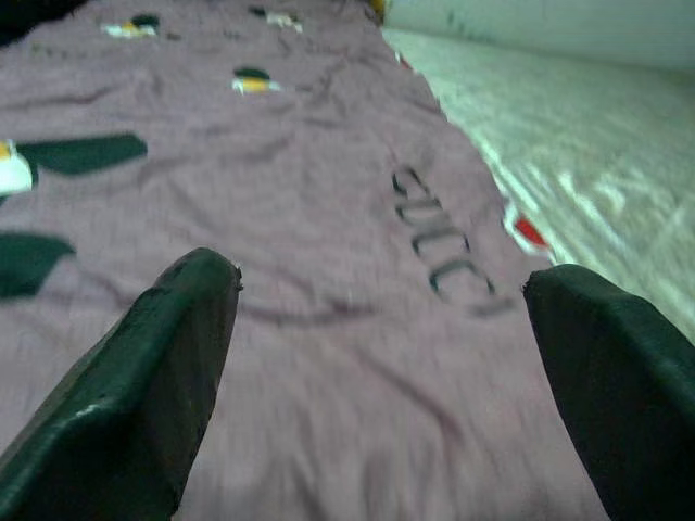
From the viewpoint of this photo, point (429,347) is 10in away.
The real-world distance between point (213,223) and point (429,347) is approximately 7in.
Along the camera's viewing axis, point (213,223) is 12in out.
